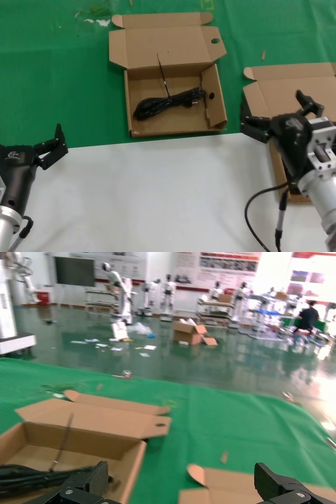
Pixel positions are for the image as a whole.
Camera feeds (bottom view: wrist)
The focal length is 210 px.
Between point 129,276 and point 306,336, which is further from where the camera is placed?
point 129,276

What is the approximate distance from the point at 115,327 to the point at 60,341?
100.4 centimetres

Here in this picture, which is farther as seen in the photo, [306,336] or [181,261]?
[181,261]

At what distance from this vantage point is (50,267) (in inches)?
226.69

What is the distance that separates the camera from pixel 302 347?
4.898 meters

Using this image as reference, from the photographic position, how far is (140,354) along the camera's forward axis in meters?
3.493

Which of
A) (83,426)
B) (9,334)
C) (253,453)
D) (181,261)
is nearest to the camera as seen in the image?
(83,426)

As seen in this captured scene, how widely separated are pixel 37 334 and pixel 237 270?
495.6 centimetres

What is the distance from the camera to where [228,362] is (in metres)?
3.548

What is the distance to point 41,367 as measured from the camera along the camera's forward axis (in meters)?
0.761

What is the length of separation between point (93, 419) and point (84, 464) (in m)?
0.105

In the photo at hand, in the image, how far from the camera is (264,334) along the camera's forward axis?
17.074 ft

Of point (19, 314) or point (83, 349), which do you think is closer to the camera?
point (83, 349)

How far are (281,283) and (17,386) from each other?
241.94 inches

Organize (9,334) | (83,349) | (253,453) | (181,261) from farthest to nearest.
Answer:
(181,261) > (83,349) > (9,334) > (253,453)

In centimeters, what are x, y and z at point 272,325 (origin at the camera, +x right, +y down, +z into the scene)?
(258.1, -134.9, 508.8)

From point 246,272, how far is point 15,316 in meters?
5.785

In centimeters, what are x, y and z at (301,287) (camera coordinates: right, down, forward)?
(331.2, -228.6, 508.3)

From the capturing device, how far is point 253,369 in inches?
134.41

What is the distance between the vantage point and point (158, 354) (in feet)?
11.805

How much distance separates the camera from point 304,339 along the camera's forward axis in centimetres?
501.5

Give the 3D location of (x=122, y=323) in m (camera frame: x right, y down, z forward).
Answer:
(-0.907, -1.086, 4.005)

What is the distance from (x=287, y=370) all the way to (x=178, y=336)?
2148 mm
